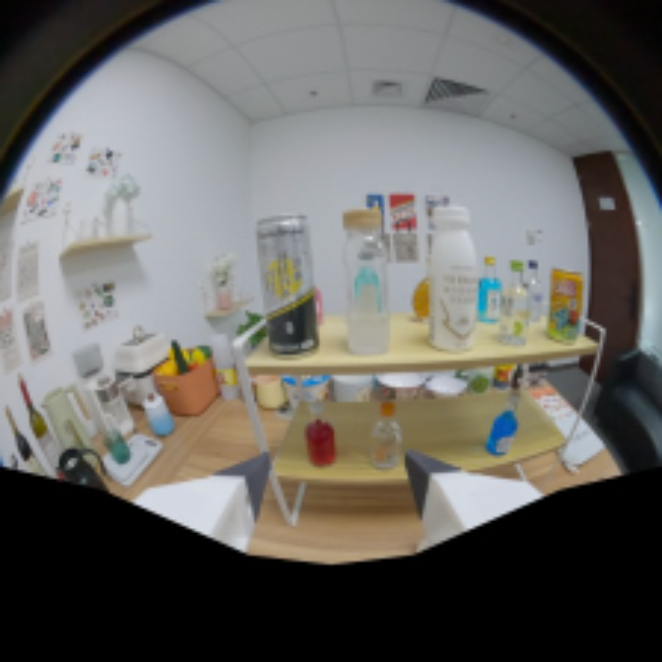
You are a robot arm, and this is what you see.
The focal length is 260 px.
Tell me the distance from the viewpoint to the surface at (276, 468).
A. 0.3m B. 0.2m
A
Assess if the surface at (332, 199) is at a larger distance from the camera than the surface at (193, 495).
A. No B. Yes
B
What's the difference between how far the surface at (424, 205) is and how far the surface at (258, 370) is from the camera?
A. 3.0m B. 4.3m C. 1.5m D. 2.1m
C
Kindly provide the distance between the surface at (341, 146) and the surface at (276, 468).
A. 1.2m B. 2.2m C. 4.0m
B
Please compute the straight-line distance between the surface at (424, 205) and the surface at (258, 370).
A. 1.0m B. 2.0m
B
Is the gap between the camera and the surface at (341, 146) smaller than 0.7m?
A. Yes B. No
B
